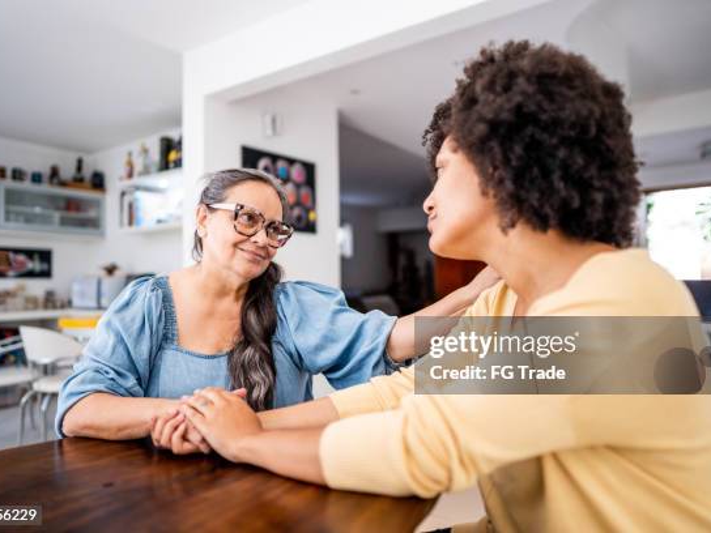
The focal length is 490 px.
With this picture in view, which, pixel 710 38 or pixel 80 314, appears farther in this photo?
pixel 80 314

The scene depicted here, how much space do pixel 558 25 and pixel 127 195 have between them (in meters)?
4.46

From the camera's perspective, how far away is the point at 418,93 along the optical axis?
4.51 metres

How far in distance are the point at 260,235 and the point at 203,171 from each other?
92.0 inches

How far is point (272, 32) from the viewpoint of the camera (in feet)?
10.5

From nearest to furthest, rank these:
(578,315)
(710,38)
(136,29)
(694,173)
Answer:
(578,315), (136,29), (710,38), (694,173)

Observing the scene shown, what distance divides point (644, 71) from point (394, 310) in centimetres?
323

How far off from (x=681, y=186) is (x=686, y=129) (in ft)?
6.22

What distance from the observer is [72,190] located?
5753 millimetres

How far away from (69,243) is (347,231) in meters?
6.91

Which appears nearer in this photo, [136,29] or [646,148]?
[136,29]

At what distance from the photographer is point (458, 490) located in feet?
1.96

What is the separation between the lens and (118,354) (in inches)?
44.5

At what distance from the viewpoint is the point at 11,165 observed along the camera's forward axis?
558cm

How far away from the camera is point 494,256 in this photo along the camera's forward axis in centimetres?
82

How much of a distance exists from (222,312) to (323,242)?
3.06 m

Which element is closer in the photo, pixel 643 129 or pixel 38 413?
pixel 38 413

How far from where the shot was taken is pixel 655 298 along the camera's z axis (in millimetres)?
624

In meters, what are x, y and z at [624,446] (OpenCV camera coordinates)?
(0.34, 0.23, 0.63)

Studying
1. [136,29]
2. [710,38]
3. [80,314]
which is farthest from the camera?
[80,314]

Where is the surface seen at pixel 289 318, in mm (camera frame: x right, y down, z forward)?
(-180, 141, 1321)

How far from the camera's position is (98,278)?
5.17 meters

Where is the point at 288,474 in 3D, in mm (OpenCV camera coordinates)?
(-97, 300, 699)
